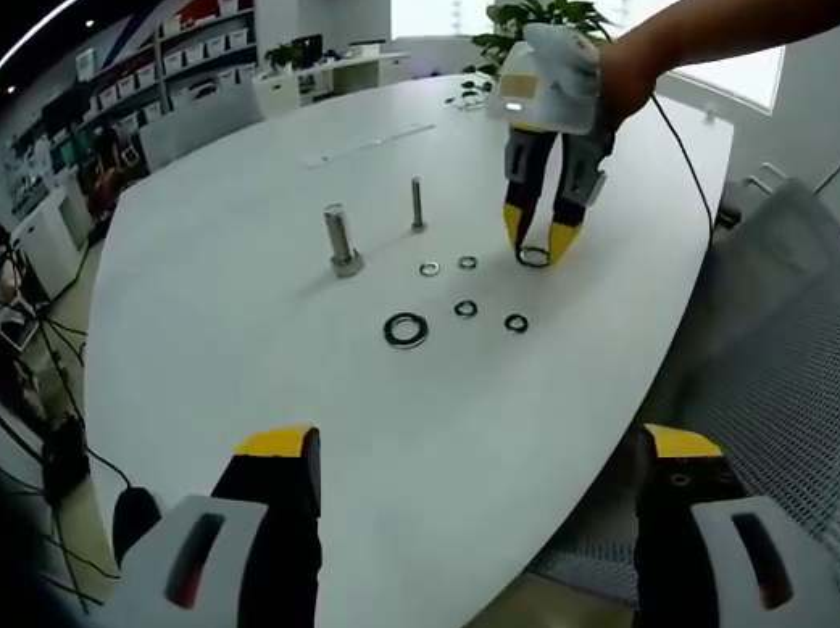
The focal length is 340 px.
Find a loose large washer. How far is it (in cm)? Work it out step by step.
Location: (405, 330)
Opposite edges: (382, 330), (428, 330)
Size in the image = 428 - 382 = 46 px
Real size: about 3.6 cm
Distance from the camera = focal length * real size / size in the image = 340 * 3.6 / 46 = 26.6 cm
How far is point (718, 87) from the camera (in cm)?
165.3
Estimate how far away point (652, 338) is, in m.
0.258
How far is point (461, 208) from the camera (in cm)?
40.6
